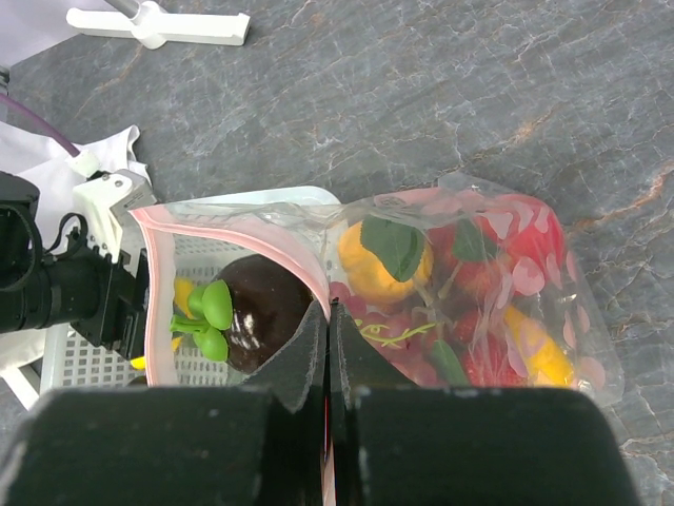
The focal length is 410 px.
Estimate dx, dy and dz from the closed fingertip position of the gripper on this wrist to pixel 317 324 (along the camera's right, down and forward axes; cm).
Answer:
(-0.3, -0.1, -3.1)

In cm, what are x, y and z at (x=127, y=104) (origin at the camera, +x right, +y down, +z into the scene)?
(-30.8, -22.2, 60.7)

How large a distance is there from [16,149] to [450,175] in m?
0.601

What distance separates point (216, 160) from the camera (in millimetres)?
521

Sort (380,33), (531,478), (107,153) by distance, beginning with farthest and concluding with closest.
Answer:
(107,153), (380,33), (531,478)

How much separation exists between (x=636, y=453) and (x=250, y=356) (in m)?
0.308

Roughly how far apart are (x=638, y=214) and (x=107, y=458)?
403 millimetres

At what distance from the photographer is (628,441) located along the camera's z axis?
1.027 ft

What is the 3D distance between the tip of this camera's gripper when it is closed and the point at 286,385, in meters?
0.072

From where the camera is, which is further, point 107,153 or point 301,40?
point 107,153

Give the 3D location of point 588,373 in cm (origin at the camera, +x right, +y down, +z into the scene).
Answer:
(19.3, 9.1, 31.0)

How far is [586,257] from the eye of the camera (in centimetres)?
34.2

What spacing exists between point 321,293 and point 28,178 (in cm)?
56.9

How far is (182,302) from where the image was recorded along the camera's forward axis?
223 mm

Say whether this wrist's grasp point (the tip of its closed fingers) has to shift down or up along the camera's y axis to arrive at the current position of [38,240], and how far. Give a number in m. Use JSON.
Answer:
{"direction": "up", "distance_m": 0.030}

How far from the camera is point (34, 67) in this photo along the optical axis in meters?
0.724

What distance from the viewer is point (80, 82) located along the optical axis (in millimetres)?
662

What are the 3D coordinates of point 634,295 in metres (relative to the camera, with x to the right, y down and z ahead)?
(0.239, 0.033, 0.325)

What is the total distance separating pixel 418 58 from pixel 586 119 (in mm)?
175

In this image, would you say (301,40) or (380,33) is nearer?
(380,33)

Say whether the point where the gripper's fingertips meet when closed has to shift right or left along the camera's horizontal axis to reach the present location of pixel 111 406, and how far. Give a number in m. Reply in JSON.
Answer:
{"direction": "left", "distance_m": 0.016}

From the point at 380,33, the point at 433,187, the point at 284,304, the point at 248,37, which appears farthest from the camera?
the point at 248,37

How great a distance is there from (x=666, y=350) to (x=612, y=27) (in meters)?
0.277

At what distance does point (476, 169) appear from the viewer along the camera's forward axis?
1.277 feet

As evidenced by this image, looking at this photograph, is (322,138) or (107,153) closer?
(322,138)

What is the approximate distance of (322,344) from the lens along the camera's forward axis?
0.104 meters

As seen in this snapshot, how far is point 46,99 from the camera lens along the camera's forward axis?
0.694 m
